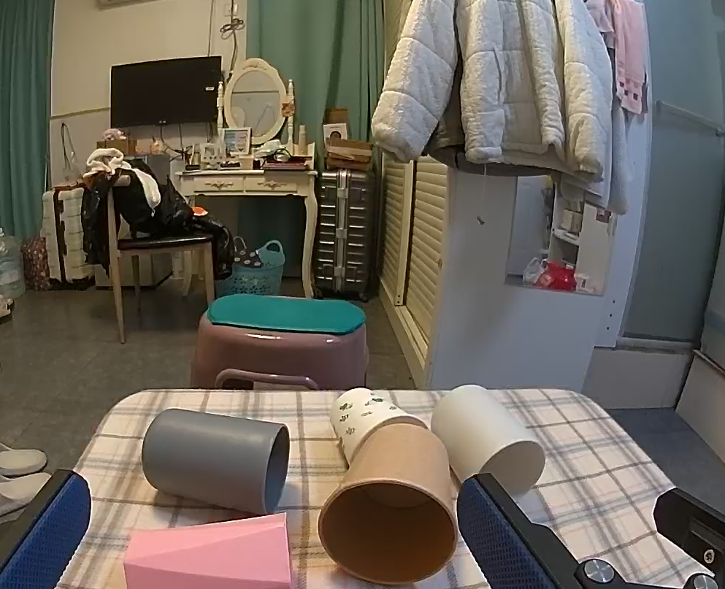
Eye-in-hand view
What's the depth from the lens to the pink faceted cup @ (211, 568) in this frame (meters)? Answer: 0.196 m
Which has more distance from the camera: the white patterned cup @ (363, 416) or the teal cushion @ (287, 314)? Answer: the teal cushion
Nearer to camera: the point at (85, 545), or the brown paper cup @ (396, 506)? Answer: the point at (85, 545)
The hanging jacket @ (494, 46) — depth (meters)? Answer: 0.958 m
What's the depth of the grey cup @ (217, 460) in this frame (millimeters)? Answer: 287 mm
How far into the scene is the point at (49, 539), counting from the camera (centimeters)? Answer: 6.7 cm
